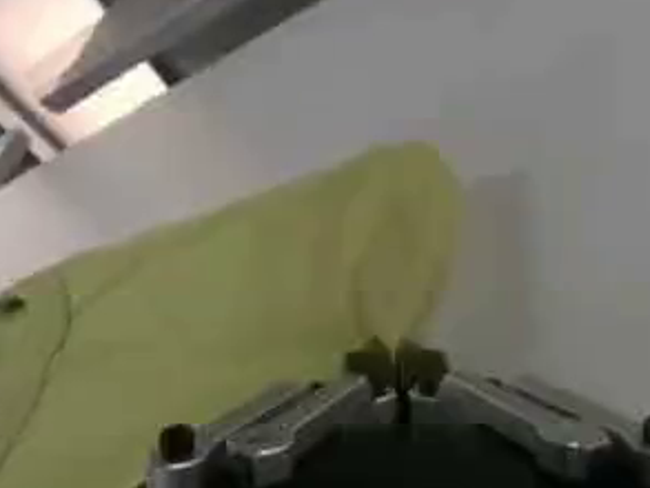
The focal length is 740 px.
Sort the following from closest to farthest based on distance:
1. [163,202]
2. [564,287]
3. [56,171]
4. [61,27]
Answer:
[564,287] < [163,202] < [56,171] < [61,27]

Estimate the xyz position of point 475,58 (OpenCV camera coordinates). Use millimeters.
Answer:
(74, -90, 351)

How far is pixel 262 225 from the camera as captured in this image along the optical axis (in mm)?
349

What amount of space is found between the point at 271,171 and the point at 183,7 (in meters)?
0.78

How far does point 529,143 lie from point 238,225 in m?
0.15

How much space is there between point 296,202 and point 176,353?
86 mm

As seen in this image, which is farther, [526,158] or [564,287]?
[526,158]

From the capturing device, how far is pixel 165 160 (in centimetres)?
51.1

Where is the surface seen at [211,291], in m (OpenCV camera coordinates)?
(-0.051, 0.021, 0.344)

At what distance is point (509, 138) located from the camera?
29.4cm

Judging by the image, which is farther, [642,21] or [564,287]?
[642,21]

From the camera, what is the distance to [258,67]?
525mm

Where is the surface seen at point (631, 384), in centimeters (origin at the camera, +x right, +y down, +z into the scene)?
(8.2, 3.7, 19.2)

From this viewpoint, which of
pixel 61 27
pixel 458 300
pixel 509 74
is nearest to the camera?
pixel 458 300

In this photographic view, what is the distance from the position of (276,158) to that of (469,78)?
0.396 feet

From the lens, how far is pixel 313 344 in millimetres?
278

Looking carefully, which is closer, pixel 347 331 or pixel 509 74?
pixel 347 331

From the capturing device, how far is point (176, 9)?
3.635 ft

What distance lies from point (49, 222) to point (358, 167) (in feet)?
1.07

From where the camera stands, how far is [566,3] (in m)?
0.33

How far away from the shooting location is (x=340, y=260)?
0.30 meters

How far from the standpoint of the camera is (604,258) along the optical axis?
224 millimetres

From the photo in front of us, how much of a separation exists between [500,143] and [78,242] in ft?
1.06
